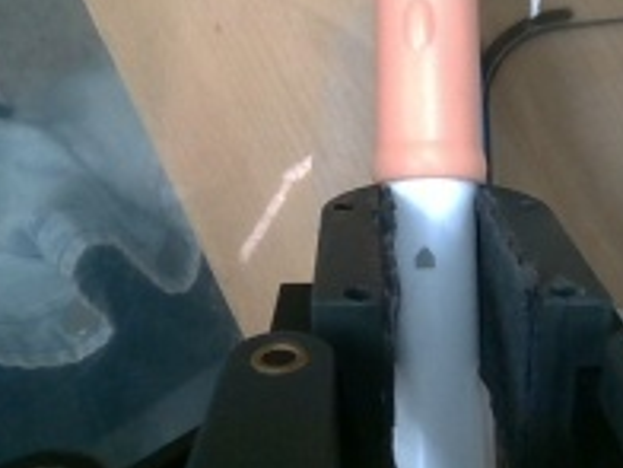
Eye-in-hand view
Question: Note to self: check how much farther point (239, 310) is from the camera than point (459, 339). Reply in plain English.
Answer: It's 84 mm deeper.

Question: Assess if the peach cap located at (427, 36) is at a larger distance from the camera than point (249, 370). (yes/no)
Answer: yes

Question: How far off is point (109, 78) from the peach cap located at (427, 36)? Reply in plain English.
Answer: That's roughly 119 mm.

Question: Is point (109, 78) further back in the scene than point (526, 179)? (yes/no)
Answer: yes

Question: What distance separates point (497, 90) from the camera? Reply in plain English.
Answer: 148 mm.

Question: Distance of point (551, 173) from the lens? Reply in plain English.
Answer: The depth is 144 mm.

